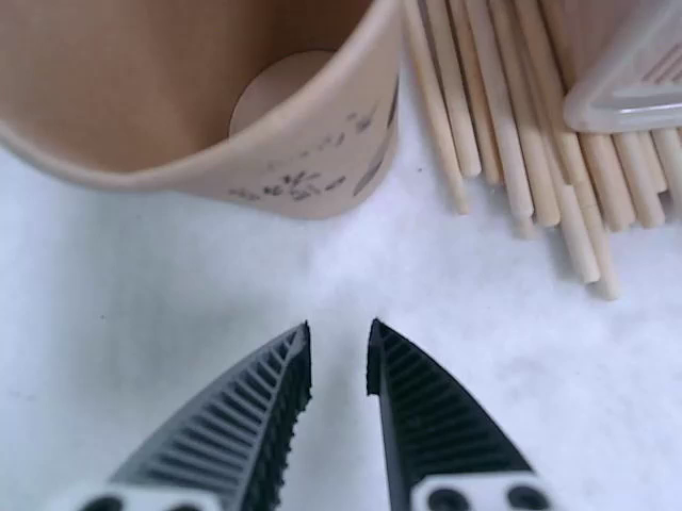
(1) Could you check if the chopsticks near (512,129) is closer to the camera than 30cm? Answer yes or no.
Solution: Yes
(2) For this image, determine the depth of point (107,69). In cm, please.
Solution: Close to 10.0cm.
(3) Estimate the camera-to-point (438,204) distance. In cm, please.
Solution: 14.4cm.
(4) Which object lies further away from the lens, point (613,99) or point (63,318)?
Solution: Farther: point (63,318)
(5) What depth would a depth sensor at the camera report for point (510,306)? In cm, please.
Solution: Roughly 13.5cm.
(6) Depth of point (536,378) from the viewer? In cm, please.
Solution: Somewhere near 13.1cm.
